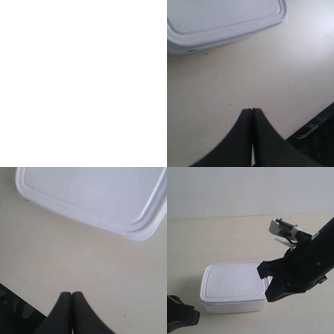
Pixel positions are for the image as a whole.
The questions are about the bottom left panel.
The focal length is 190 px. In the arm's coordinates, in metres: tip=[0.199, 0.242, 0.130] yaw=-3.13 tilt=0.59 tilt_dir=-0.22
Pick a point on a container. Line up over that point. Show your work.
Container: pixel (101, 194)
Going straight down, the gripper lands at: (134, 257)
Gap right in the picture ≈ -0.029 m
Gap up in the picture ≈ 0.075 m
Picture right, in the arm's axes = (cos(yaw), sin(yaw)) = (cos(-3.13), sin(-3.13)) = (-1.000, -0.012)
Picture up, in the arm's axes = (-sin(yaw), cos(yaw)) = (0.012, -1.000)
Move = gap right × picture right + gap up × picture up = -0.029 × (-1.000, -0.012) + 0.075 × (0.012, -1.000) = (0.030, -0.075) m
Target = tip + move = (0.199, 0.242) + (0.030, -0.075) = (0.229, 0.167) m
Distance to move = √(0.030² + (-0.075)²) = 0.081 m
Lined up already (within 0.02 m)? 0.081 ≥ 0.02, so no
